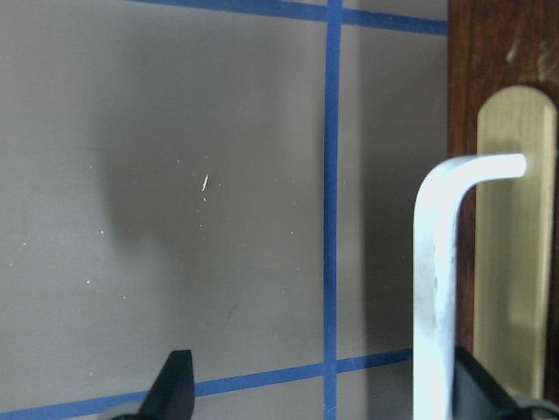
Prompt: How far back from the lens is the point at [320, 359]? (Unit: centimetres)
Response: 29

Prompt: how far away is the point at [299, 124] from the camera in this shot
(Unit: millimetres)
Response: 263

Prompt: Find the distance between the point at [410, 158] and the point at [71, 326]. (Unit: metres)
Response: 0.25

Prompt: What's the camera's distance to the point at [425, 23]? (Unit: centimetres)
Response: 28

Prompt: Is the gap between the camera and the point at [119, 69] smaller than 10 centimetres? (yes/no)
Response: no

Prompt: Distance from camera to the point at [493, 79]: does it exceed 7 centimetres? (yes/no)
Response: yes

